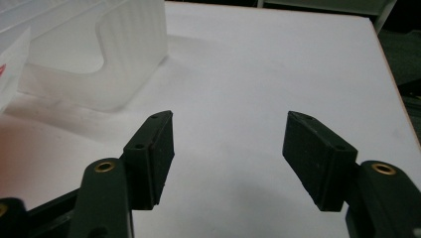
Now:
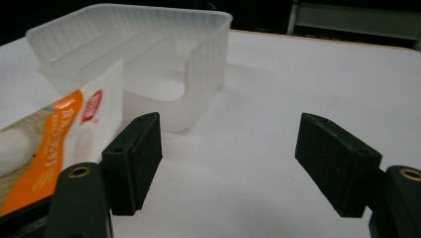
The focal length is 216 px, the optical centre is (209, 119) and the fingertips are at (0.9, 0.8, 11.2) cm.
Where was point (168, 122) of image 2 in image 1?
[92, 98]
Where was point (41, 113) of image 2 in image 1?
out of view
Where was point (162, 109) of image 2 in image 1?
[79, 83]
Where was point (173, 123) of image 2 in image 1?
[97, 99]
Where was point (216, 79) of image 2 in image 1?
[156, 51]
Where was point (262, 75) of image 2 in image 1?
[210, 47]
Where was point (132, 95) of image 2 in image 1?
[37, 67]
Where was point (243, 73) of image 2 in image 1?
[191, 46]
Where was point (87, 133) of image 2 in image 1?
out of view
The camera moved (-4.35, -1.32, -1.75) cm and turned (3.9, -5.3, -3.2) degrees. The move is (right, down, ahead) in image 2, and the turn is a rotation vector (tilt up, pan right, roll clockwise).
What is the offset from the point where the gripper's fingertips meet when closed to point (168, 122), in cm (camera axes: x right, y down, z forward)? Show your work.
Match in image 1: (92, 98)
Lens distortion: small
Corrected for the turn = (92, 98) rotated by (-3.9, 5.3, 3.2) degrees = (118, 108)
Shift in x = 118 - 168 = -50 px
Pixels from centre = 118 - 209 = -91 px
Depth = (focal length × move right - pixels from centre × move ahead) / shift = (216 × (-4.35) - (-91) × (-1.75)) / (-50) = (-939.6 - 159.25) / (-50) = -1098.85 / (-50) = 22.0 cm
Right of the camera = (x - centre x) × depth / focal length = (168 - 209) × 22.0 / 216 = -4.2 cm
Down from the camera = (y - centre y) × depth / focal length = (122 - 119) × 22.0 / 216 = 0.3 cm
From the fingertips = (right, down, depth) - fingertips = (-4.2, 0.3, 22.0) - (0.9, 0.8, 11.2) = (-5.1, -0.5, 10.8) cm
Would closing now pinch that exact spot? no
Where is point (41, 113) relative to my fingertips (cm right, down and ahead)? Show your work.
Match in image 1: out of view, so can't triangulate
Depth ≈ 22.2 cm
Right of the camera ≈ -17.5 cm
Down from the camera ≈ -0.6 cm
From the fingertips = (right, down, depth) - fingertips = (-17.5, -0.6, 22.2) - (0.9, 0.8, 11.2) = (-18.4, -1.4, 11.0) cm
Would closing now pinch that exact spot? no
